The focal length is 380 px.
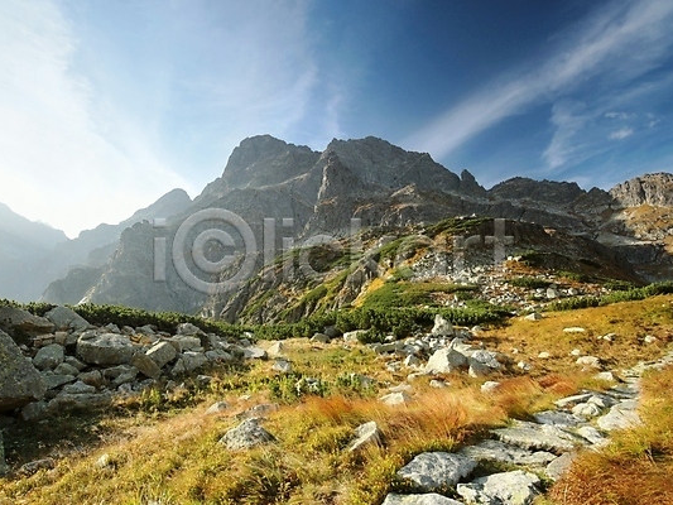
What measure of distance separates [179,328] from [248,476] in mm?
20003

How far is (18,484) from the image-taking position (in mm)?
6819

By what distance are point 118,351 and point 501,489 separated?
50.5ft

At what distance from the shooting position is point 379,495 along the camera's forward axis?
4437 millimetres

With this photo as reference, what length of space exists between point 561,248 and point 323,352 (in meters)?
65.8

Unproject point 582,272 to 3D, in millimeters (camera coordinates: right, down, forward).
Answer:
(31240, 2543, 48096)

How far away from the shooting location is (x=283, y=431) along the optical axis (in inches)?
275

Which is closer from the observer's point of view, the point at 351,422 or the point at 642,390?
the point at 351,422

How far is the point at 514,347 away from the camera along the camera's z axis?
18.7 metres

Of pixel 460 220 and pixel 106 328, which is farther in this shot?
pixel 460 220

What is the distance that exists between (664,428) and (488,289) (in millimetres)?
32699

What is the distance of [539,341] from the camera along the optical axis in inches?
756

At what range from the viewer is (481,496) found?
4.26 meters

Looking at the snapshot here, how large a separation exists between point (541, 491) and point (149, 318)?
24014 millimetres

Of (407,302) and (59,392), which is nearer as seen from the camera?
(59,392)

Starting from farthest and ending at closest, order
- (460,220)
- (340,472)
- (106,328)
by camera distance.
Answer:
(460,220)
(106,328)
(340,472)

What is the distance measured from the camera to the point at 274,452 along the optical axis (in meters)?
5.89

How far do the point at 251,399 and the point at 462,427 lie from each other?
6860 millimetres

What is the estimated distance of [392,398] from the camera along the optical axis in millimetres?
9169

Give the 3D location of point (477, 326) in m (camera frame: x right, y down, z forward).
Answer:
(9.06, 4.77, 24.21)

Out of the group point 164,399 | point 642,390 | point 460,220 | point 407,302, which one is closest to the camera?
point 642,390

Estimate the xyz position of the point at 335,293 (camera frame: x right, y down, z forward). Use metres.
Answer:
(-0.22, 6.63, 60.02)

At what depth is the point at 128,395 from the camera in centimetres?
1269
